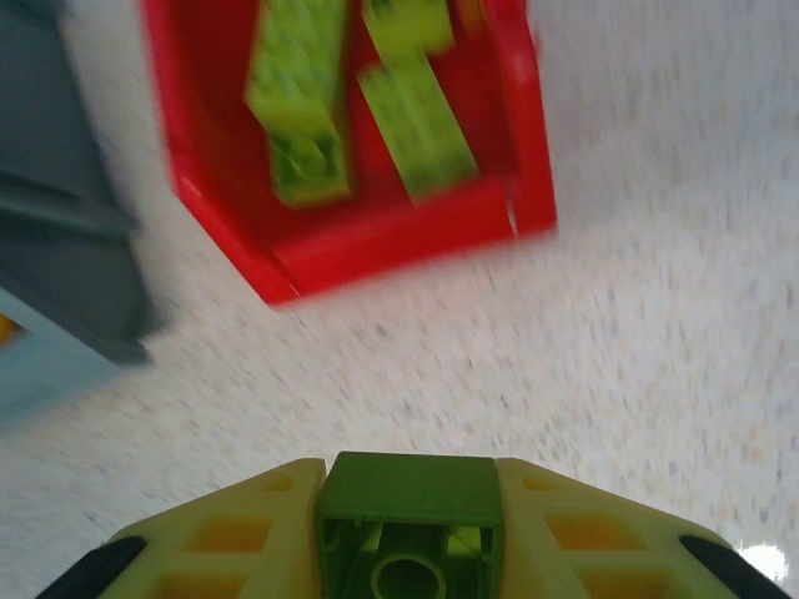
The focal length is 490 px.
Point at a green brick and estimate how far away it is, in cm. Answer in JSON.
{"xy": [408, 524], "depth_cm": 8.4}
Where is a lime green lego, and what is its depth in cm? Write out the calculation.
Pixel: (420, 130)
Opposite edges: (385, 140), (451, 110)
Span in the image = sqrt((451 - 385)^2 + (140 - 110)^2) = 72 px
Real span ≈ 3.1 cm
Distance from the camera = focal length * real span / span in the image = 490 * 3.1 / 72 = 21.1 cm
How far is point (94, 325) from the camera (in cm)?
20.3
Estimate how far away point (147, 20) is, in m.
0.166
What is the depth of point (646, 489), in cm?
19.3
